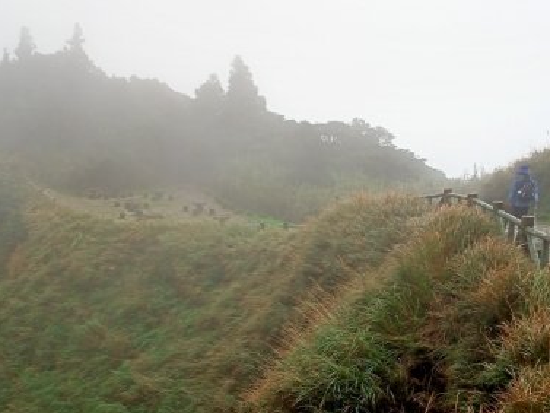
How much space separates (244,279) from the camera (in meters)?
13.1

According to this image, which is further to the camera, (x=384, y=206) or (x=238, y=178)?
(x=238, y=178)

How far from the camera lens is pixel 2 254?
61.0 feet

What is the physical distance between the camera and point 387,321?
6247mm

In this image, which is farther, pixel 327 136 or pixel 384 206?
pixel 327 136

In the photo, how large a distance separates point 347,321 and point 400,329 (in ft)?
2.12

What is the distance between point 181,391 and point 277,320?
2.09m

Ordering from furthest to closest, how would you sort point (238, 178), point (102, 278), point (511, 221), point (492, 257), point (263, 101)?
point (263, 101)
point (238, 178)
point (102, 278)
point (511, 221)
point (492, 257)

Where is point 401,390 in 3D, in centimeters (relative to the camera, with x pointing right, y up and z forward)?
(122, -178, 556)

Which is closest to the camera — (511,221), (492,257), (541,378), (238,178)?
(541,378)

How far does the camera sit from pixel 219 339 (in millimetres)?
11094

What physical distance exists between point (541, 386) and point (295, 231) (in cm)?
1018

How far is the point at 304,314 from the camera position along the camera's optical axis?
27.8ft

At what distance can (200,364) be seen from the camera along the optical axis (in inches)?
407

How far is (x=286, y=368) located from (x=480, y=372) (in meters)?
2.09

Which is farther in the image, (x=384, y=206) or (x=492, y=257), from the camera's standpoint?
(x=384, y=206)

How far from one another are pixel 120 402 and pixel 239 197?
15.4 m

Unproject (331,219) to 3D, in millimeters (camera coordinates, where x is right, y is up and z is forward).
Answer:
(1163, -280, 11939)

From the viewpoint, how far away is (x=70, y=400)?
1068 cm

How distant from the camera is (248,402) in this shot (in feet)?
21.6

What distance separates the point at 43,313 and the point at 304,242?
23.8 feet

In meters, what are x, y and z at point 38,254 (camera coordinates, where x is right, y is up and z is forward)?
(-7.35, -1.50, 17.40)

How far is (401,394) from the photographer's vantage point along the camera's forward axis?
5.55 m
